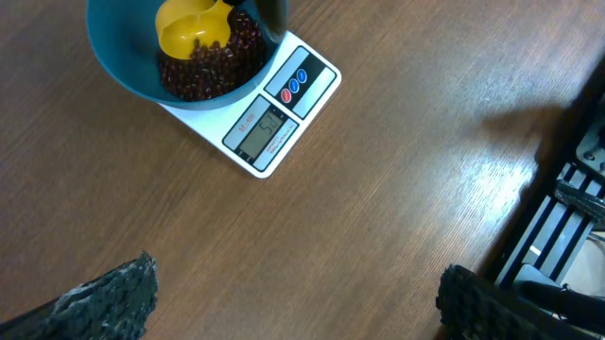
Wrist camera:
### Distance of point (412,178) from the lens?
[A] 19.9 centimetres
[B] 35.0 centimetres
[B]

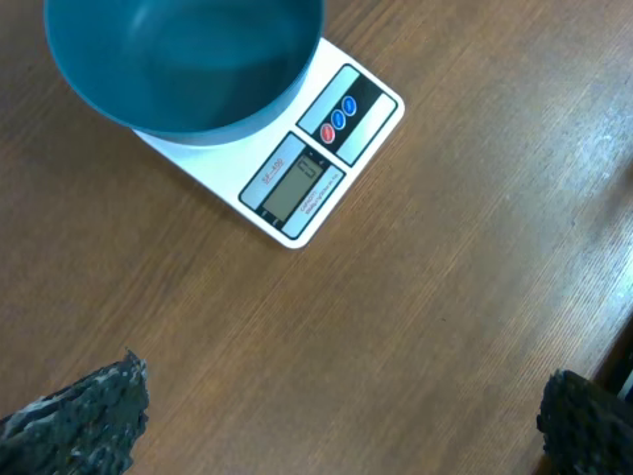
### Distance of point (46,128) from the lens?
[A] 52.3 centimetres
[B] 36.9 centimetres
[B]

